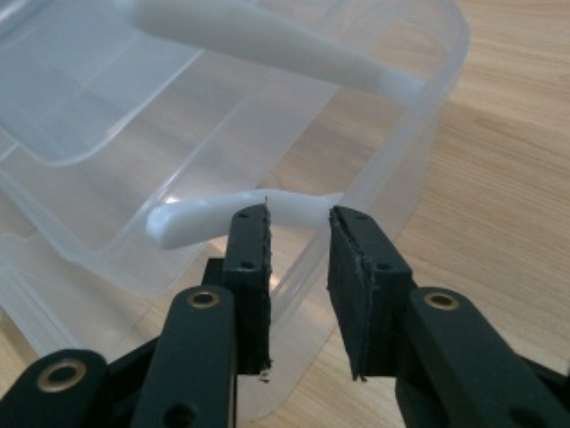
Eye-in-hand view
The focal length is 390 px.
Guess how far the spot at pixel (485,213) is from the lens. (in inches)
Roughly 8.4 inches
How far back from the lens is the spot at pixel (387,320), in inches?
Roughly 3.0 inches
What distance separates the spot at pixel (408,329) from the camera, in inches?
Roughly 2.8 inches
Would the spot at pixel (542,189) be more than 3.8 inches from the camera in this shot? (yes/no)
Yes
